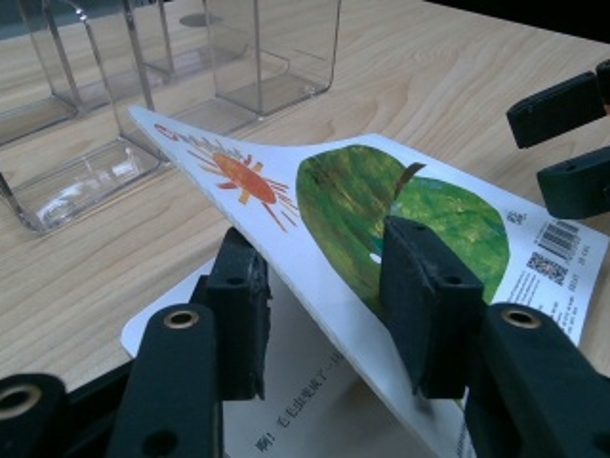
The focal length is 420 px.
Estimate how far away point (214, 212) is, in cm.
22.3
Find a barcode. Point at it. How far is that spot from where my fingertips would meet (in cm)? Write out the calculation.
Where the fingertips would meet: at (319, 256), depth ≈ 11.4 cm
Barcode: at (561, 239), depth ≈ 19.4 cm
Ahead = object depth - fingertip depth = 19.4 - 11.4 = 8.0 cm
Right of the fingertips ≈ 12.1 cm
Down from the fingertips ≈ -0.3 cm
Total distance = sqrt(ahead^2 + right^2 + down^2) = sqrt(8.0^2 + 12.1^2 + (-0.3)^2) = 14.5 cm
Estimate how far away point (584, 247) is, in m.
0.19
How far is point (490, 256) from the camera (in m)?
0.17
